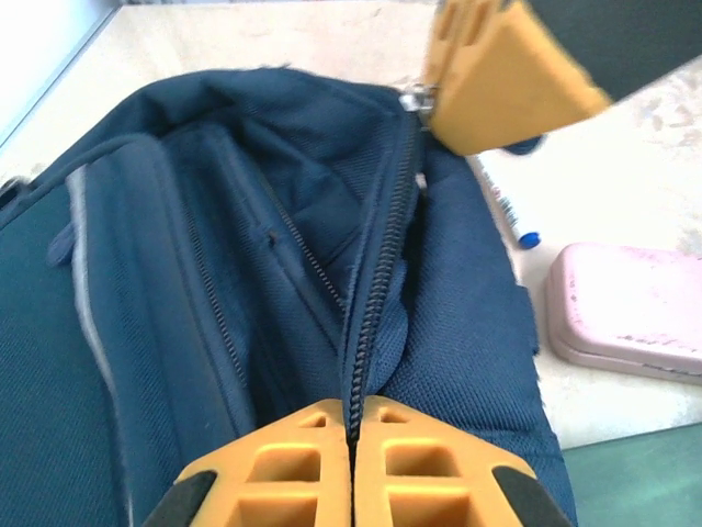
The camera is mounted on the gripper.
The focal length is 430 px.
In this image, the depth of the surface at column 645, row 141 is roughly 32.7 centimeters.
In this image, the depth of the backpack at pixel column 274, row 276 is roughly 13.8 centimeters.
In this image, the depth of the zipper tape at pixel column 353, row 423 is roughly 7.8 centimeters.
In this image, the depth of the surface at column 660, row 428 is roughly 21.9 centimeters.
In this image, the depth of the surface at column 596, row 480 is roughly 19.0 centimeters.
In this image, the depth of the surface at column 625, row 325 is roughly 22.3 centimeters.
